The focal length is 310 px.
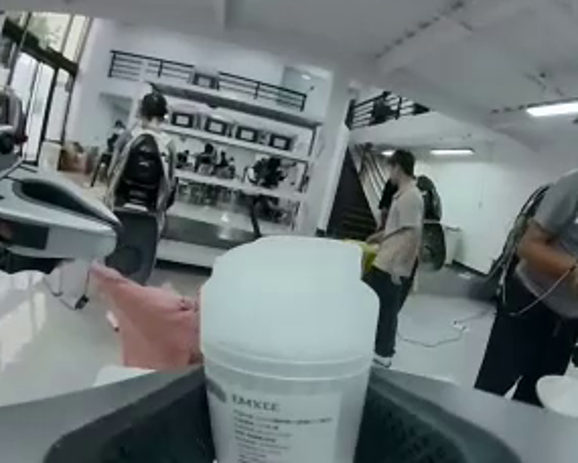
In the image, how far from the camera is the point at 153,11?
3053mm

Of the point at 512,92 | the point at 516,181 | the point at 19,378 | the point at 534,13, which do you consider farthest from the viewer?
the point at 516,181

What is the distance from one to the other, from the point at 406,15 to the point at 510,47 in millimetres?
1080

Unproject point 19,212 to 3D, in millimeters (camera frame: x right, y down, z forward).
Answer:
(-184, -11, 170)

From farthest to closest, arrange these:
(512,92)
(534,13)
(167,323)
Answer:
(512,92), (534,13), (167,323)

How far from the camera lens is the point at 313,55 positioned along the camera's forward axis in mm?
3461

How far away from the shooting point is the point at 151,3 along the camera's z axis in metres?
3.009

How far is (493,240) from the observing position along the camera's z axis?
496.2 cm

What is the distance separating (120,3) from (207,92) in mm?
1905

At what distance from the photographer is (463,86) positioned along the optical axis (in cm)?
354.1

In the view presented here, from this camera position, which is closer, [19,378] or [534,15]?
[19,378]

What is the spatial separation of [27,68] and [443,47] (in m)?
7.617

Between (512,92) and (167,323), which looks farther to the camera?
(512,92)

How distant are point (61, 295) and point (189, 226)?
1.606m

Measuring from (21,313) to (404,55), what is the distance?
4250 millimetres

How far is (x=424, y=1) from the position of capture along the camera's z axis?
7.058 ft

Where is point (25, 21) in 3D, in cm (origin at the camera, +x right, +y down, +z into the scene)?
(-528.1, -414.9, 423.6)

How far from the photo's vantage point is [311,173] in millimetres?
3654

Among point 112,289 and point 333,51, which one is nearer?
point 112,289

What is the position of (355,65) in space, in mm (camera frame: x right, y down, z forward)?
(850, -2069, 3541)

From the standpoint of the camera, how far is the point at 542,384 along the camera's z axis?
3.131 ft

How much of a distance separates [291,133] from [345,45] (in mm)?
1386

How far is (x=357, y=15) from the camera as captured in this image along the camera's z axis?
2669mm
